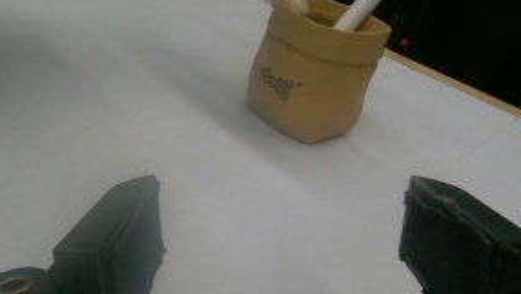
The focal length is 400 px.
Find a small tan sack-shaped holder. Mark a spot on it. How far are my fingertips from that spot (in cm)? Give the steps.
Where the fingertips would meet: at (281, 222), depth ≈ 11.2 cm
Small tan sack-shaped holder: at (314, 66), depth ≈ 24.0 cm
Forward = object depth − fingertip depth = 24.0 − 11.2 = 12.8 cm
Right of the fingertips ≈ 3.0 cm
Down from the fingertips ≈ -8.5 cm
Distance = √(forward² + right² + down²) = √(12.8² + 3.0² + (-8.5)²) = 15.7 cm
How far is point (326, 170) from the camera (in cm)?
25.0
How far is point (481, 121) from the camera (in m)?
0.362
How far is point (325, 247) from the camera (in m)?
0.196
